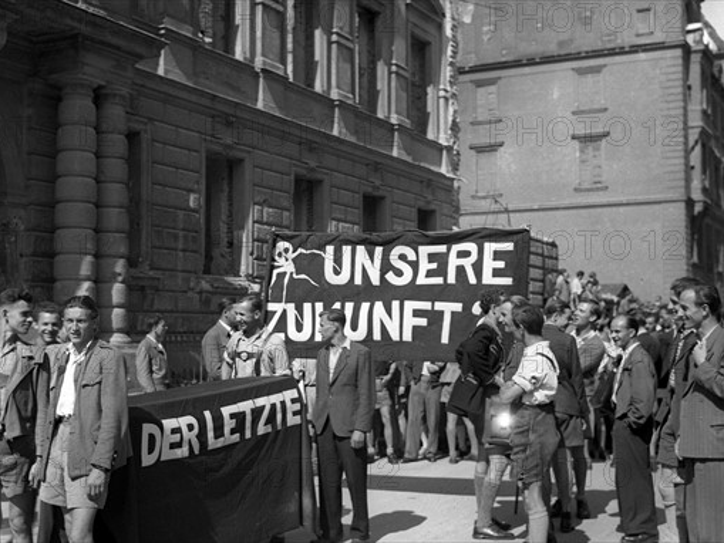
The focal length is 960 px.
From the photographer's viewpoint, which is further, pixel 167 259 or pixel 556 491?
pixel 167 259

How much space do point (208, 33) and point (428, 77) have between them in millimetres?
11895

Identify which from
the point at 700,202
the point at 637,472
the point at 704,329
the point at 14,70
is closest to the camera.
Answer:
the point at 704,329

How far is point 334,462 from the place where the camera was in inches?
336

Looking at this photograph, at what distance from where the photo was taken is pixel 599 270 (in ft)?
158

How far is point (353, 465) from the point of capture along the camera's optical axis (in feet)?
27.8

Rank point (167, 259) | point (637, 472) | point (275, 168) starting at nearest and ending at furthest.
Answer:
point (637, 472), point (167, 259), point (275, 168)

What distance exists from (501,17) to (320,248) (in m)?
43.5

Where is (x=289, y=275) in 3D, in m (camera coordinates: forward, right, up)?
(10.59, -0.80, -0.04)

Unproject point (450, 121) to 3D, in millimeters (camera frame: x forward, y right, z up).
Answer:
(30573, 2803, 4771)

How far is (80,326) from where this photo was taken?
6209 mm

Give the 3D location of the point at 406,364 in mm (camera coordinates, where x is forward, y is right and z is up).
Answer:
(14624, 671, -1418)

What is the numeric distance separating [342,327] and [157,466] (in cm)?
253

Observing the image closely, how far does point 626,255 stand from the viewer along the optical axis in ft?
156

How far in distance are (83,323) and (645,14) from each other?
46032 millimetres

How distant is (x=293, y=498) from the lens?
846 centimetres

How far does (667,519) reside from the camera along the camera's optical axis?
946cm

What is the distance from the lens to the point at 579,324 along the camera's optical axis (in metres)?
11.8

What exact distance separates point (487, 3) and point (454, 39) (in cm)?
2173

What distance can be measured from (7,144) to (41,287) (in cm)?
226

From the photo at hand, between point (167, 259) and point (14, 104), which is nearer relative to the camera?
point (14, 104)

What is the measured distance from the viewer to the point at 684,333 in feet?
25.2
